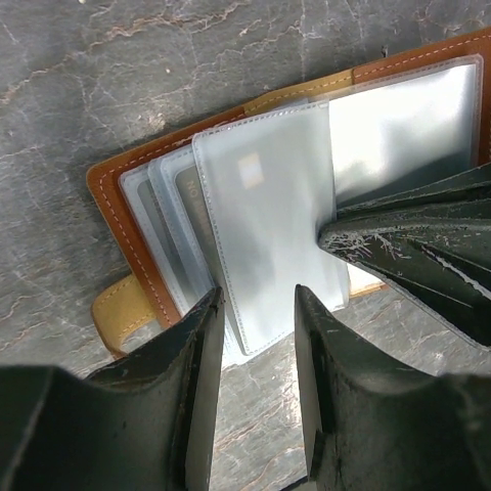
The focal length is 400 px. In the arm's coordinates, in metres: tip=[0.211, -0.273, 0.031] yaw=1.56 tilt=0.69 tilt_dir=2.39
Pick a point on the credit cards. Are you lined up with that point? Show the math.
Credit cards: at (258, 204)
Going straight down, the gripper lands at: (246, 289)
Offset right in the picture ≈ 0.005 m
Offset up in the picture ≈ 0.034 m
Picture right, in the arm's axes = (cos(yaw), sin(yaw)) = (cos(1.56), sin(1.56)) = (0.011, 1.000)
Picture up, in the arm's axes = (-sin(yaw), cos(yaw)) = (-1.000, 0.011)
Move = offset right × picture right + offset up × picture up = 0.005 × (0.011, 1.000) + 0.034 × (-1.000, 0.011) = (-0.034, 0.005) m
Goal = tip + move = (0.211, -0.273) + (-0.034, 0.005) = (0.177, -0.268) m
Distance to move = √((-0.034)² + 0.005²) = 0.034 m
Lined up (within 0.02 m)? 0.034 ≥ 0.02, so no
